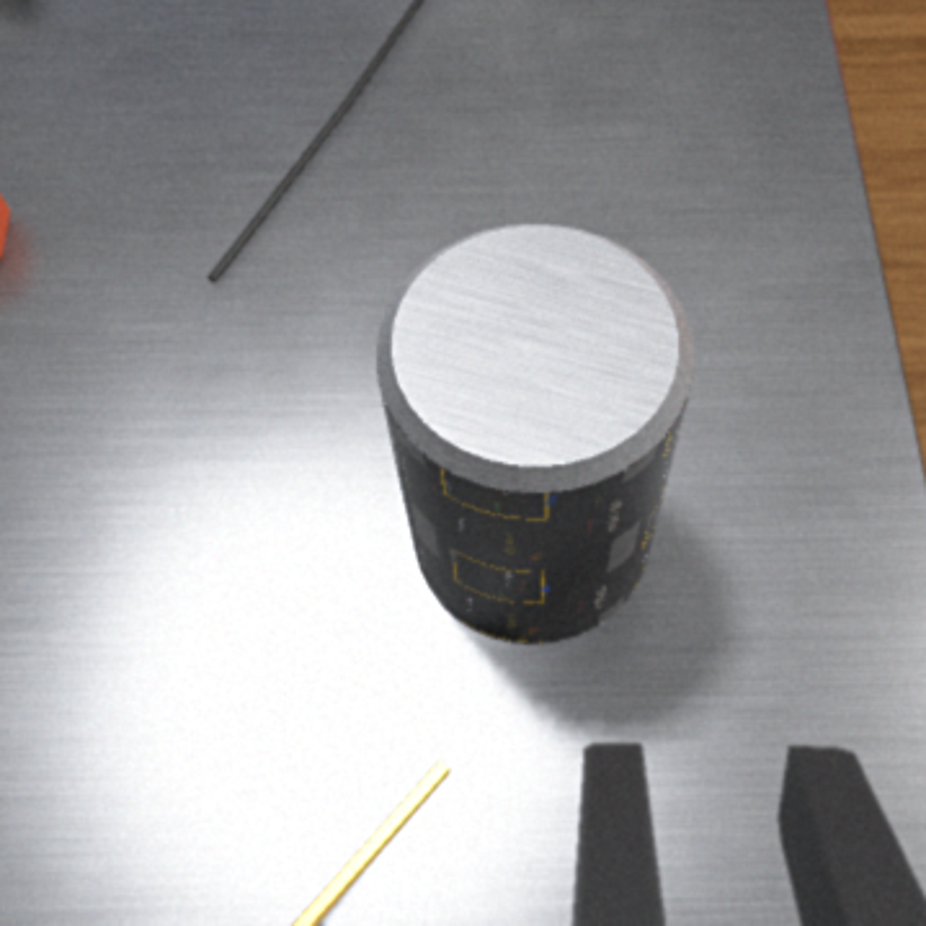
forward fingertip travel left to the driver bit ... 166 millimetres
forward fingertip travel left to the can ... 166 millimetres
forward fingertip travel left to the spot at column 370, row 612 ... 225 millimetres
TCP correction for the driver bit ... 55 millimetres to the left; 178 millimetres down
L/R offset from the fingertips to the can ... 13 millimetres to the left
lateral correction for the spot at column 370, row 612 ... Left
